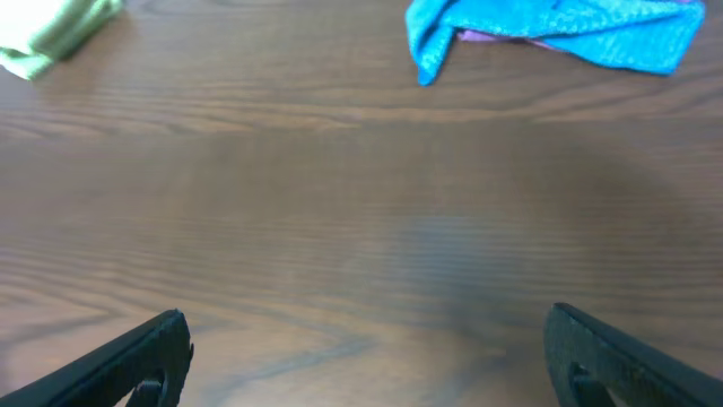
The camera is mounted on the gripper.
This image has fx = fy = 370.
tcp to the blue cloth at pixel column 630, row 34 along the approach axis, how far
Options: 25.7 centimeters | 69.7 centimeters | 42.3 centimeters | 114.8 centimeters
25.7 centimeters

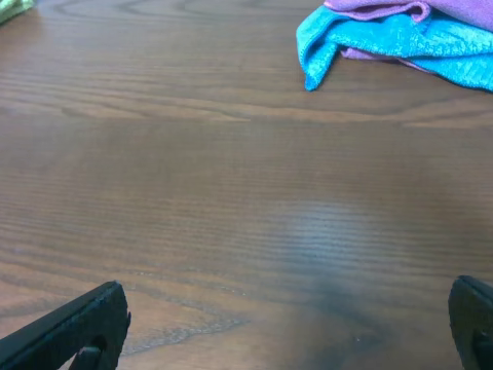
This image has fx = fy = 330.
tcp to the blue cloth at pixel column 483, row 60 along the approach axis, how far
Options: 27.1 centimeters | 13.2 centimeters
27.1 centimeters

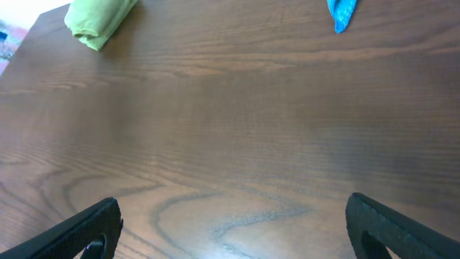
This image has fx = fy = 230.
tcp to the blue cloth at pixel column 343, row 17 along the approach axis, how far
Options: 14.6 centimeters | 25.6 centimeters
25.6 centimeters

